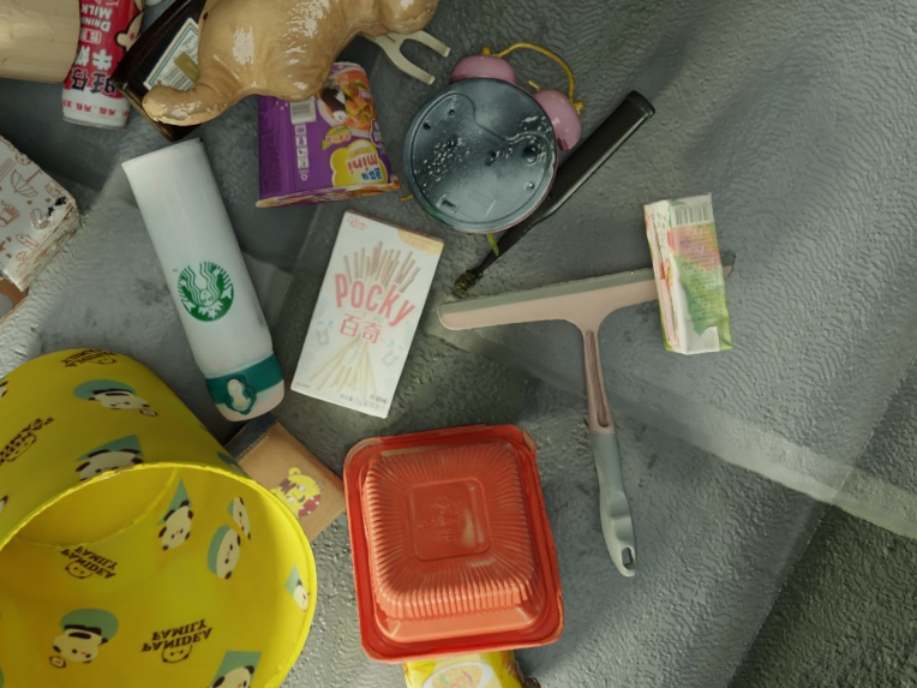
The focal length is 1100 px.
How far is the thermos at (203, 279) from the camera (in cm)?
88.2
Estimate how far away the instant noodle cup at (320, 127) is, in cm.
84.7
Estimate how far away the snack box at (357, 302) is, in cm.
90.7
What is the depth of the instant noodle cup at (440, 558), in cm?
87.3
